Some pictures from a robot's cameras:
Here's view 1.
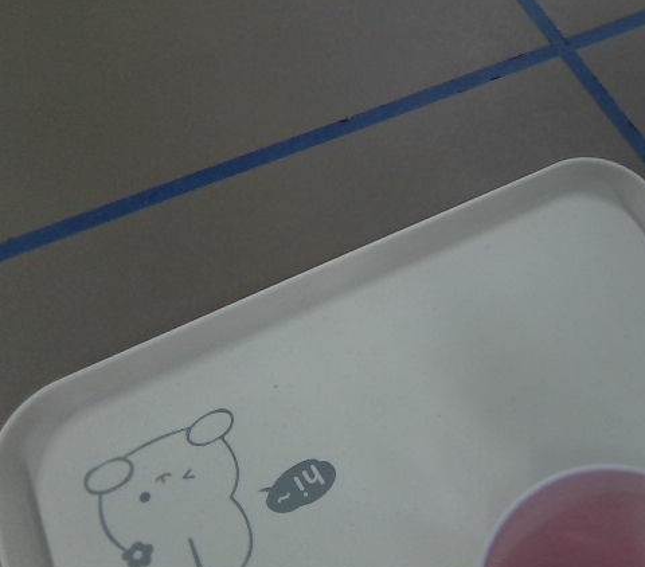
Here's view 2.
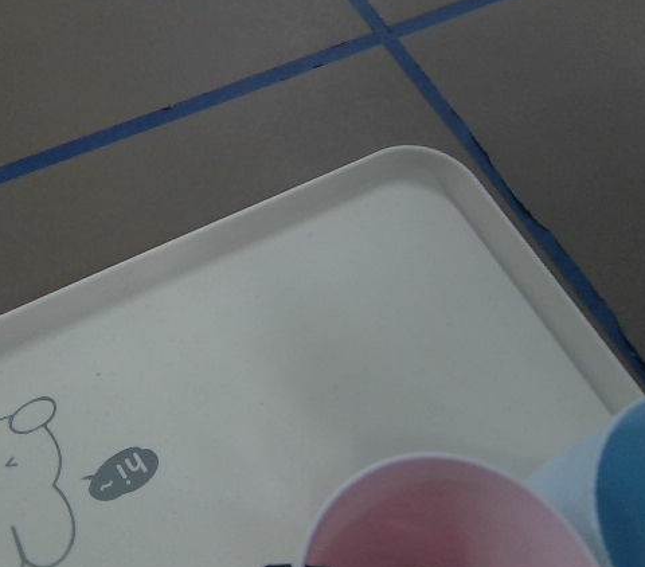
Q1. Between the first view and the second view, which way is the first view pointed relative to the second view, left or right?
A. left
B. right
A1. A

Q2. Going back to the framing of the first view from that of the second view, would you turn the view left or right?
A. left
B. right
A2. A

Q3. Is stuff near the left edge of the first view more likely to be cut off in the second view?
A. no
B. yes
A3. B

